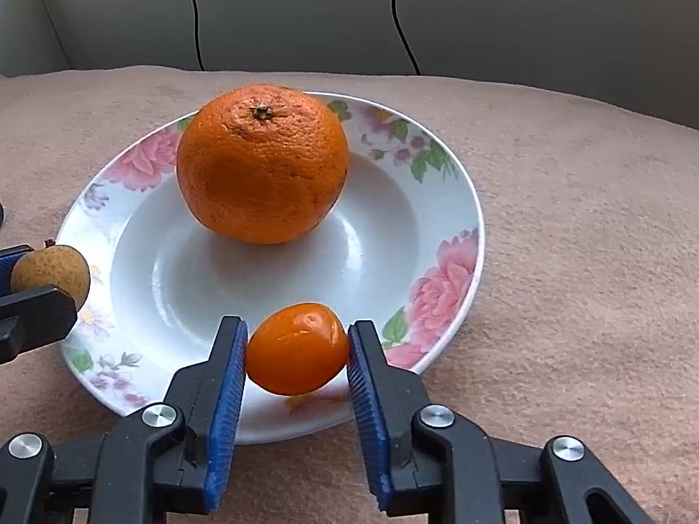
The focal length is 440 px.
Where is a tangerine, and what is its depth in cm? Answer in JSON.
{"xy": [263, 156], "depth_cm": 15.9}
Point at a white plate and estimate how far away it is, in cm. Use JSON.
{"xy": [395, 254], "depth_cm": 17.2}
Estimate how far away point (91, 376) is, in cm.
13.1
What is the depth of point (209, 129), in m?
0.167
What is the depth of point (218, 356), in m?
0.099
